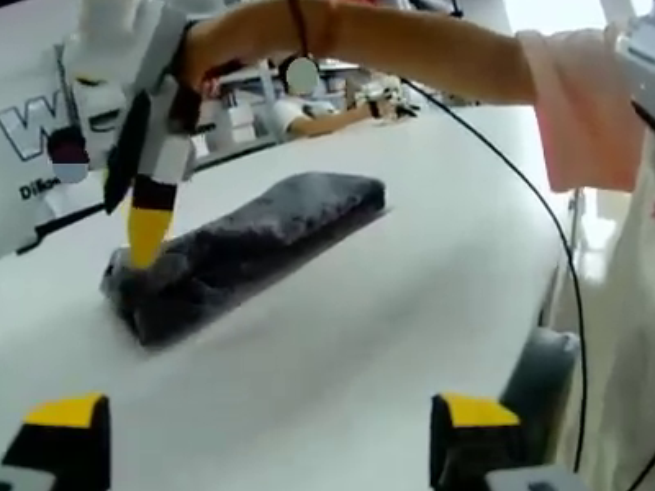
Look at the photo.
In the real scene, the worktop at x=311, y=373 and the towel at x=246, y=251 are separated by 15 cm, point to point.
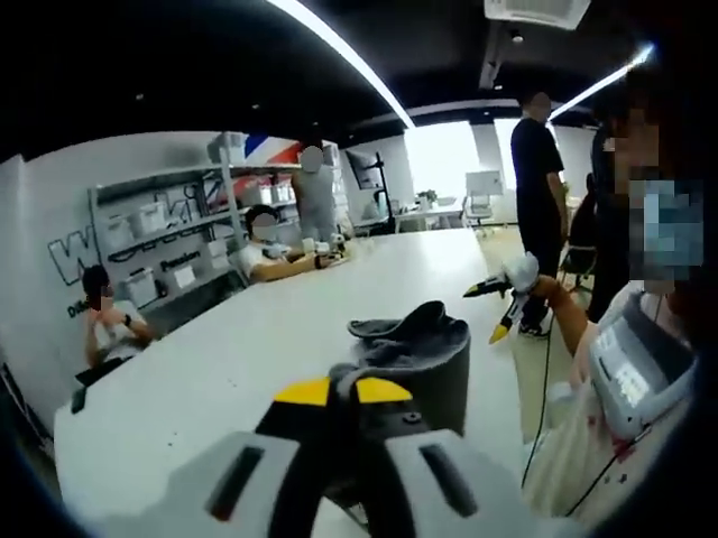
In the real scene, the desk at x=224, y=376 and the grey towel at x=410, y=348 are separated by 47 cm, point to point.
